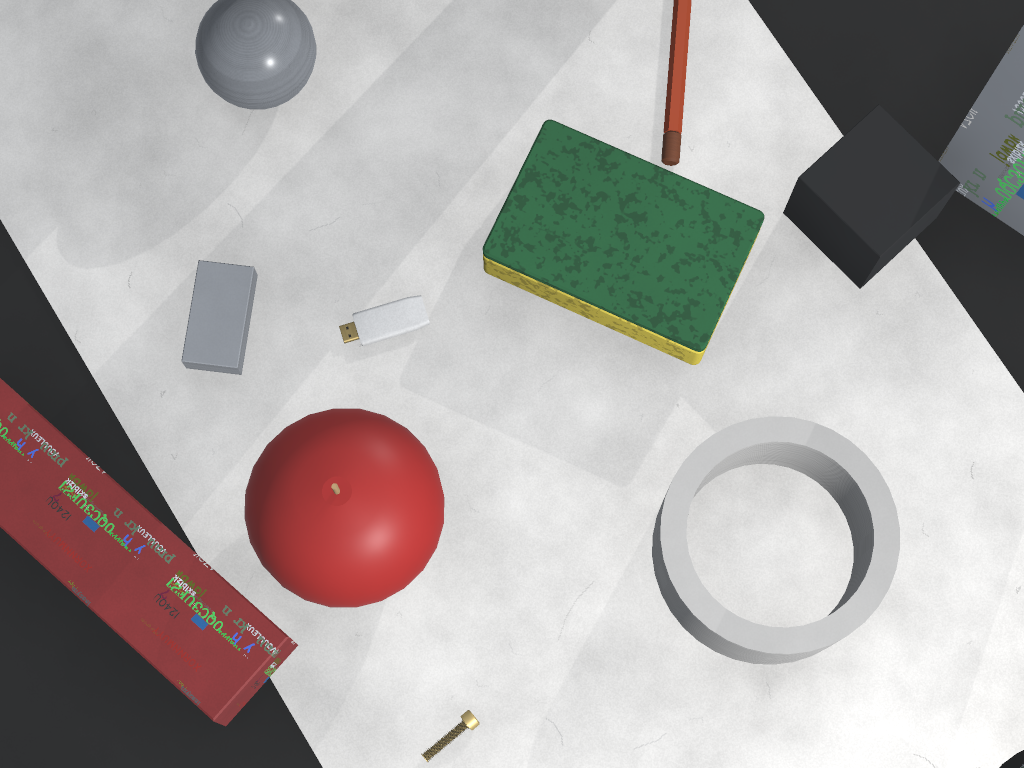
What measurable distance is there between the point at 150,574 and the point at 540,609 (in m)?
0.16

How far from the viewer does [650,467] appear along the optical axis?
83.5 centimetres

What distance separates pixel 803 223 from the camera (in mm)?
850

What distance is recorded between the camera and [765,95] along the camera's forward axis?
0.88 meters

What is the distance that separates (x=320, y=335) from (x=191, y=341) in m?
0.06

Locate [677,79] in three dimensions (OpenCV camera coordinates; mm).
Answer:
(75, -137, 868)

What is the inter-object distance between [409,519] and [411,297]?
12.4 centimetres

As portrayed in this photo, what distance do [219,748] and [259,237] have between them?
0.22 meters

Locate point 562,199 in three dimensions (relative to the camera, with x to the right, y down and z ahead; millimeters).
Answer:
(22, -80, 831)

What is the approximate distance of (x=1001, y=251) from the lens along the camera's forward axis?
33.84 inches

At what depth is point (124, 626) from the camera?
0.78m

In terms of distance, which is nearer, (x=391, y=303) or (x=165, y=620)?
(x=165, y=620)

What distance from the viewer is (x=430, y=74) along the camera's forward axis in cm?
87.7

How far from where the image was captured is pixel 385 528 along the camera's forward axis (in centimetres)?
75.9

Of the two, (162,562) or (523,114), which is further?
(523,114)

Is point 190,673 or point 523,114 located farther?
point 523,114

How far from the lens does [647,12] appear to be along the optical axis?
2.901 ft

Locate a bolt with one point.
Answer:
(452, 734)

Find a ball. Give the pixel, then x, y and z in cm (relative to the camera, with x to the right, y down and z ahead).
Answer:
[255, 51], at (-11.0, -14.2, 82.6)
